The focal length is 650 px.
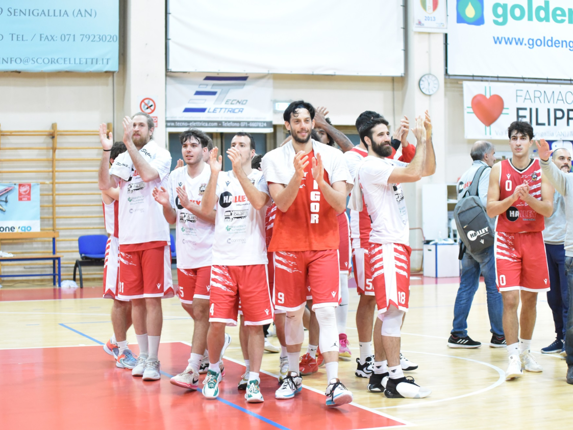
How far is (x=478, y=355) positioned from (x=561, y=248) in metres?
1.28

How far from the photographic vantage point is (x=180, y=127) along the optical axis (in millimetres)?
13373

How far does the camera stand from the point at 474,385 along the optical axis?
4758 millimetres

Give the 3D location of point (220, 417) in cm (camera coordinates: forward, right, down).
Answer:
(395, -40, 123)

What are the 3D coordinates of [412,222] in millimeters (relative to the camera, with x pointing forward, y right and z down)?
(14430, 2789, 164)

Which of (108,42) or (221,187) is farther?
(108,42)

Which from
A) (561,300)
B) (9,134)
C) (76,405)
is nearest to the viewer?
(76,405)

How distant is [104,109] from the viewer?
43.9ft

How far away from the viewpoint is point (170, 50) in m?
13.1

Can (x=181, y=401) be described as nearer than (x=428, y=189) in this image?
Yes

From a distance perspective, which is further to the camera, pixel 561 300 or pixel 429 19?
pixel 429 19

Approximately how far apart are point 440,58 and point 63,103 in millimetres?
8124

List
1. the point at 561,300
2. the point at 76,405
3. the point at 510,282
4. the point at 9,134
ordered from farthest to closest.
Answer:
the point at 9,134, the point at 561,300, the point at 510,282, the point at 76,405

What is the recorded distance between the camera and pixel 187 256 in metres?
4.99

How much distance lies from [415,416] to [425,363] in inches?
65.6

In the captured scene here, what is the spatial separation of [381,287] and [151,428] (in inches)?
70.1

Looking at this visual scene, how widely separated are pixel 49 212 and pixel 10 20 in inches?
149

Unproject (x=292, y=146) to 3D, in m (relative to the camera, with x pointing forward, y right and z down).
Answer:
(4.48, 0.04, -0.47)

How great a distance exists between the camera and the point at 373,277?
180 inches

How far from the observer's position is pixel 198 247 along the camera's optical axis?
494 cm

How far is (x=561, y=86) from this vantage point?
50.1ft

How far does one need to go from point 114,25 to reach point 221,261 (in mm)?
9902

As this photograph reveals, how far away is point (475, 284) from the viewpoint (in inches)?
254
